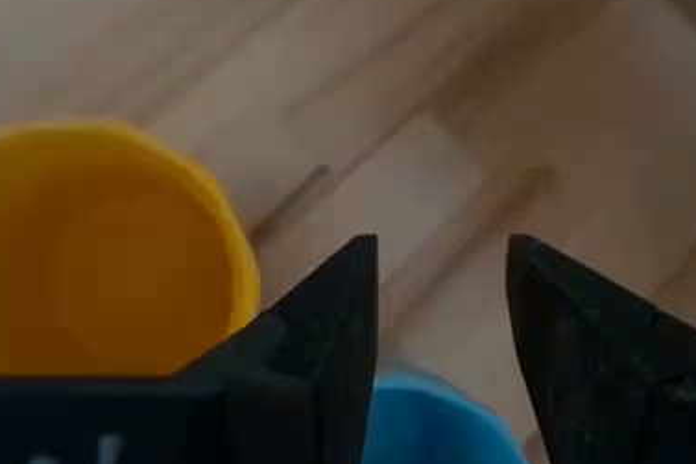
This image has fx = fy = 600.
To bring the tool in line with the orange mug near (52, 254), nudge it left.
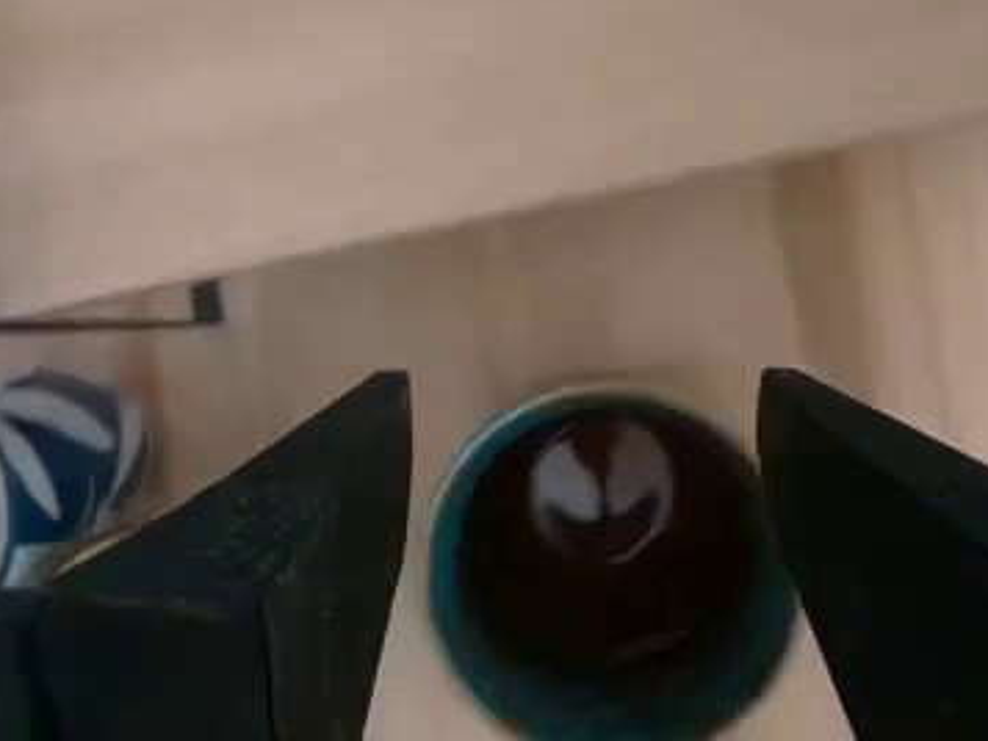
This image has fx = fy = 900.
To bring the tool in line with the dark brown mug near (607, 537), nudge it right.
